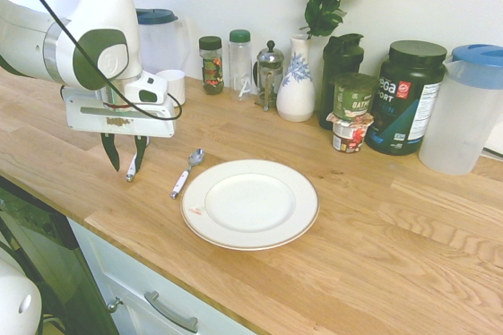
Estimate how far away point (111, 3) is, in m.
0.52
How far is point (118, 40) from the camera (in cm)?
51.6
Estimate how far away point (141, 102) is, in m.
0.62
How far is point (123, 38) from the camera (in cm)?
52.7
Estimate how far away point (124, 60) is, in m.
0.54
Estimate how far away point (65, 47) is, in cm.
47.1
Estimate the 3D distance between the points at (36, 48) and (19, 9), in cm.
6.9
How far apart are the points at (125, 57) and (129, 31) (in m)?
0.05
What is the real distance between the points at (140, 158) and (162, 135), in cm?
7.9
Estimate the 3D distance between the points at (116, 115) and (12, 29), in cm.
20.8
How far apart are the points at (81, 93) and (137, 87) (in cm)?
11.4
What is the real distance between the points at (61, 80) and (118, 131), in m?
0.18
